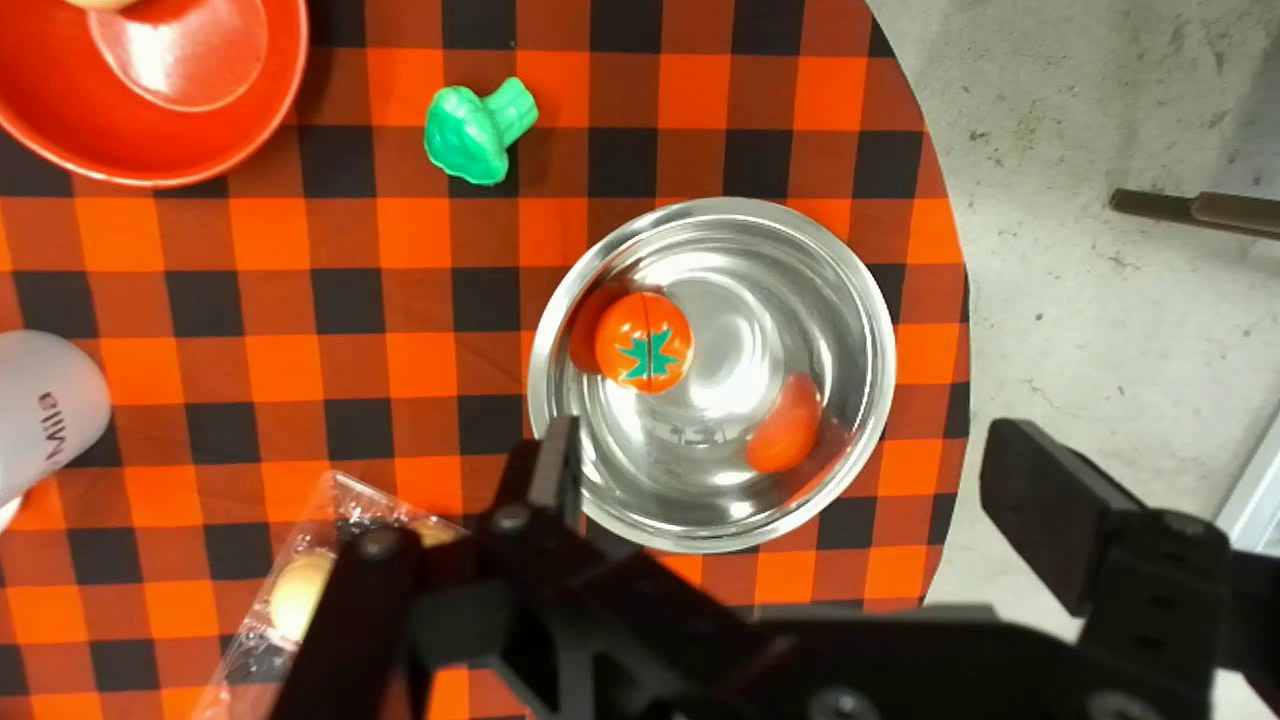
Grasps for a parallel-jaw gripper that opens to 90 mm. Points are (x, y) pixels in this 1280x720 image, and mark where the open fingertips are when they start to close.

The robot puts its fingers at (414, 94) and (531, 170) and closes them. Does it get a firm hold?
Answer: Yes

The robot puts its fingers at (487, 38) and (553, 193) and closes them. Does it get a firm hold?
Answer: No

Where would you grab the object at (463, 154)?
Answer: [[463, 198], [493, 58]]

